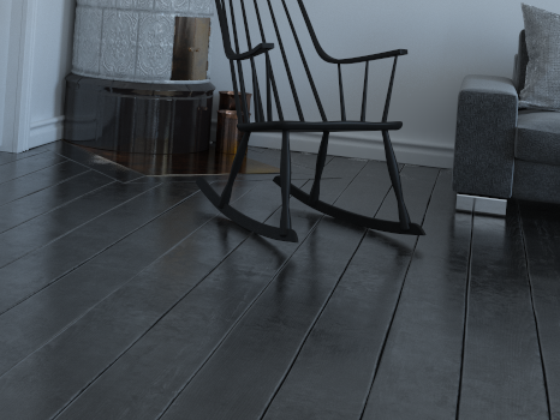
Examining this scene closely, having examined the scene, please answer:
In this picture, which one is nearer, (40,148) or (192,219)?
(192,219)

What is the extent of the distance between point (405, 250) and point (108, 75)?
2.00 m

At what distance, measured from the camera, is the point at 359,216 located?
3.89 metres

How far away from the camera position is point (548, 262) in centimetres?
364

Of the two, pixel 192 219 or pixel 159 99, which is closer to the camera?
pixel 192 219

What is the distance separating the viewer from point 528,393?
2420 mm

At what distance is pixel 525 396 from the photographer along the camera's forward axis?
2397 millimetres

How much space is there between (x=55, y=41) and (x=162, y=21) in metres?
0.55

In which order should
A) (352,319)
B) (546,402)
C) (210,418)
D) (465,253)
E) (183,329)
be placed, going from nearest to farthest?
(210,418) < (546,402) < (183,329) < (352,319) < (465,253)

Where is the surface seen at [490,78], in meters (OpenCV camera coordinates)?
(0.95, -0.60, 4.92)

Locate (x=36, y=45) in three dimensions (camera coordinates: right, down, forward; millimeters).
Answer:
(-1133, -753, 4843)

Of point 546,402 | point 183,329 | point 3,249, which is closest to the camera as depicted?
point 546,402

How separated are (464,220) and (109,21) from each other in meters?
1.91

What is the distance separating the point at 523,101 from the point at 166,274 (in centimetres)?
222

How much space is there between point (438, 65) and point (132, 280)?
2870 mm

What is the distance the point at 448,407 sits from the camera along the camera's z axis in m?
2.29

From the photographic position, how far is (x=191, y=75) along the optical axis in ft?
16.9

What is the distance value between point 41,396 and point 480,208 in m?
2.58

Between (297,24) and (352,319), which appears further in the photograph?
(297,24)

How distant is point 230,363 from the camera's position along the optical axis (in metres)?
2.39

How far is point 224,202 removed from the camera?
12.6ft

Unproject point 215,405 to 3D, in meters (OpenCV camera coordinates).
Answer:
(-0.13, 0.37, 2.15)

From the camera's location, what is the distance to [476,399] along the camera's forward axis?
2349mm
